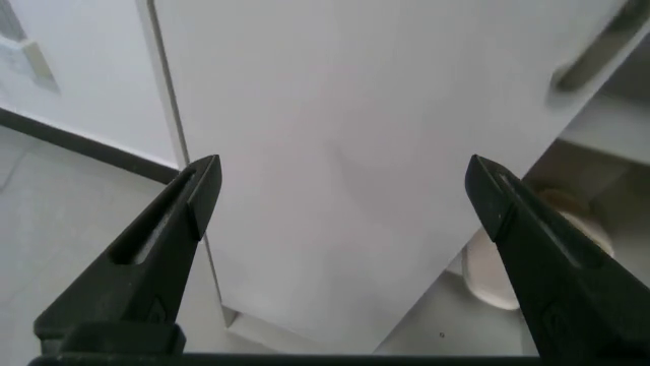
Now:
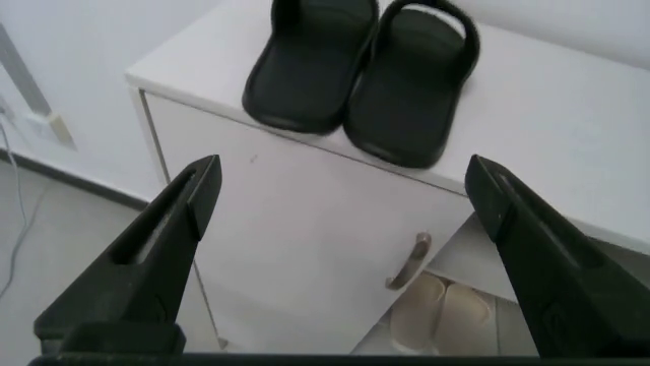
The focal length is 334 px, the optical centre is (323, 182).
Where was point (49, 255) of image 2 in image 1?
[24, 225]
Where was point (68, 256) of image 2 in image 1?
[46, 226]
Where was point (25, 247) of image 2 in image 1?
out of view
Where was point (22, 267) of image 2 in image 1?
out of view
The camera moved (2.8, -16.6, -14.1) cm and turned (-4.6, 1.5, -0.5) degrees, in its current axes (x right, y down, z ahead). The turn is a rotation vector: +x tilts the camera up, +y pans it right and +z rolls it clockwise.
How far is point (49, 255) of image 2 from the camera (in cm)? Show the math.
In image 1: (24, 225)
Lens distortion: small
Without the rotation = (24, 225) rotated by (4.6, -1.5, 0.5) degrees = (10, 196)
Disparity in y = 196 - 255 = -59 px
Pixels from centre = 196 - 182 = 14 px
Depth = (focal length × move down - pixels from centre × move ahead) / disparity = (334 × (-16.6) - 14 × (-14.1)) / (-59) = (-5544.4 - (-197.4)) / (-59) = -5347 / (-59) = 90.6 cm
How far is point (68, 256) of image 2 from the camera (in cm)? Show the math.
In image 1: (46, 226)
Lens distortion: small
Without the rotation = (46, 226) rotated by (4.6, -1.5, 0.5) degrees = (33, 197)
Disparity in y = 197 - 256 = -59 px
Pixels from centre = 197 - 182 = 15 px
Depth = (focal length × move down - pixels from centre × move ahead) / disparity = (334 × (-16.6) - 15 × (-14.1)) / (-59) = (-5544.4 - (-211.5)) / (-59) = -5332.9 / (-59) = 90.4 cm
